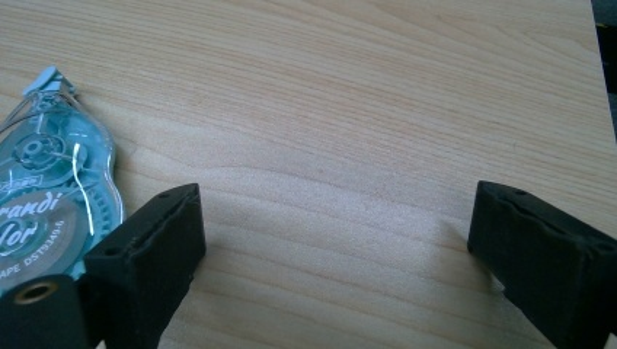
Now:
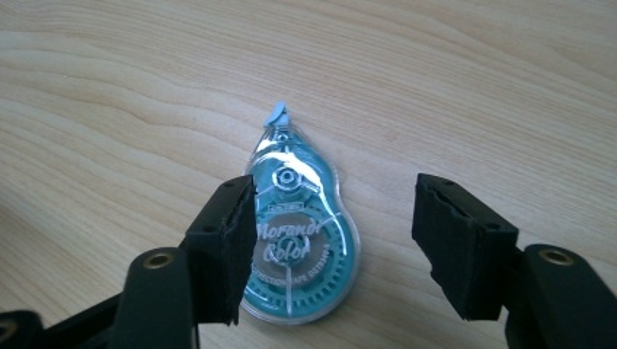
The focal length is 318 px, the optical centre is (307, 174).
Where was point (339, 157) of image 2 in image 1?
[131, 128]
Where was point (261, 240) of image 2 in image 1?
out of view
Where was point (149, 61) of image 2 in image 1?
out of view
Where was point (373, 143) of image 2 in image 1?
[174, 109]
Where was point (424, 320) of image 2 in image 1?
[206, 304]
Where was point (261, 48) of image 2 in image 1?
[61, 21]
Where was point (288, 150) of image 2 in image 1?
[47, 118]
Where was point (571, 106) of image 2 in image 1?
[389, 56]
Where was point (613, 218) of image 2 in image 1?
[424, 161]
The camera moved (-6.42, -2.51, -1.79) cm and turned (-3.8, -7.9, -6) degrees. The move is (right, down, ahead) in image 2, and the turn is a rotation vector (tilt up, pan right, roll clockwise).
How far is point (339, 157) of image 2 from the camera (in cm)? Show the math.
Match in image 1: (131, 128)
Lens distortion: small
With the camera's turn undone = (131, 128) rotated by (3.8, 7.9, 6) degrees = (189, 95)
Parallax in x = 189 − 339 = -150 px
Pixels from centre = 189 − 307 = -118 px
Depth = (focal length × move right − pixels from centre × move ahead) / parallax = (318 × (-6.42) − (-118) × (-1.79)) / (-150) = (-2041.56 − 211.22) / (-150) = -2252.78 / (-150) = 15.0 cm
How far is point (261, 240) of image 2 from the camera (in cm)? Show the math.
Match in image 1: out of view, so can't triangulate
Depth ≈ 11.9 cm
